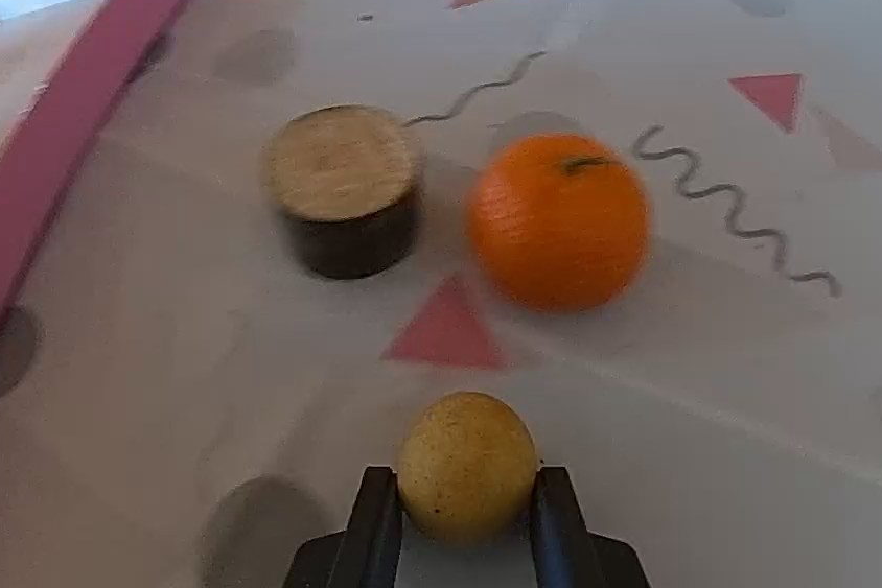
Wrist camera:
What's the actual width across the dark cut cylinder seen at x=341, y=167? Roughly is fine. Answer: 0.03 meters.
Which is further into the scene, the dark cut cylinder seen at x=341, y=167 or the small yellow fruit seen at x=468, y=454? Answer: The dark cut cylinder.
Which is at a greater distance from the camera, the small orange seen at x=556, y=214 or the pink-rimmed tray? Answer: The pink-rimmed tray.
